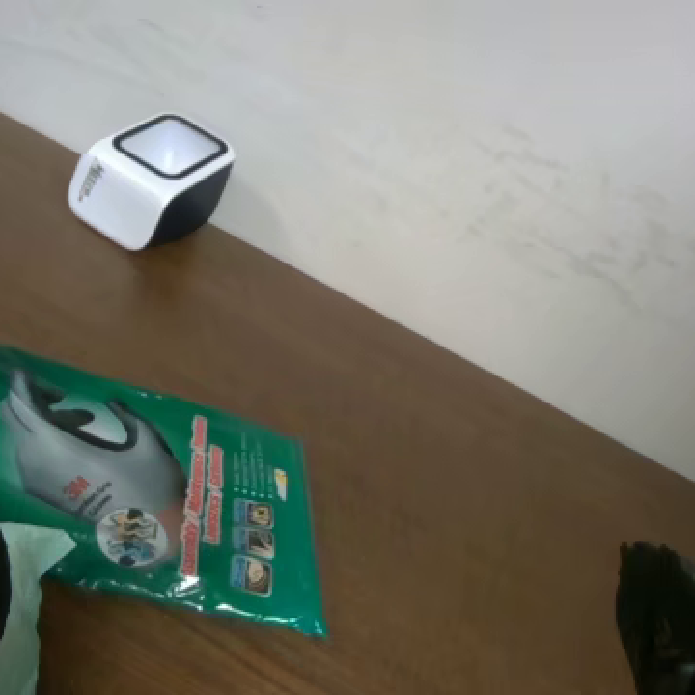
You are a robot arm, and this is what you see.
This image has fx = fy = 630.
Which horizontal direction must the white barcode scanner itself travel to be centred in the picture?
Right.

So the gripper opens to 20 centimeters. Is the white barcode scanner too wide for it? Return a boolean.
False

